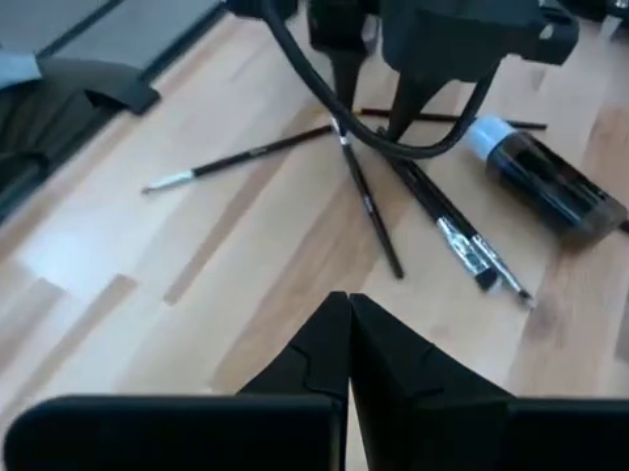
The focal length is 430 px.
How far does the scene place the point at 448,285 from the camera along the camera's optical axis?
0.803 ft

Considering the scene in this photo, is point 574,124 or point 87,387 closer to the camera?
point 87,387

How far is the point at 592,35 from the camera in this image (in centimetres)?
35.2

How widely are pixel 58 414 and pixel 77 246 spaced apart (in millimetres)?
270

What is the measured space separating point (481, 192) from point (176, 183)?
0.20 m

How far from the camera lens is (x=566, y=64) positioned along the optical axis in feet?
1.10

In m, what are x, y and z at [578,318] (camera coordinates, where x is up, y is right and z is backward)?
(-0.045, 0.143, -0.231)

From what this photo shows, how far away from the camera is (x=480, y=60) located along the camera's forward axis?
176 mm

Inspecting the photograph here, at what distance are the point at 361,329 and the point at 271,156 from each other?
0.23 metres

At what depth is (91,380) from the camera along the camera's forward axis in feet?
0.74

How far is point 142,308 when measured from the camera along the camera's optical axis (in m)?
0.25

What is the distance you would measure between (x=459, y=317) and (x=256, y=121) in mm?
199

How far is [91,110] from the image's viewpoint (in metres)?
0.33

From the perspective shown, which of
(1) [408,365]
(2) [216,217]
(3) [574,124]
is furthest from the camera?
(3) [574,124]

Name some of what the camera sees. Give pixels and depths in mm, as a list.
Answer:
- blue bottle (545, 177): 245 mm

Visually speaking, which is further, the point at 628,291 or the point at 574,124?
the point at 574,124

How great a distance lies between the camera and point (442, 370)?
0.07 metres

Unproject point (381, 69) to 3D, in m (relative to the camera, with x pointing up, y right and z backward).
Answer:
(0.133, 0.054, -0.343)
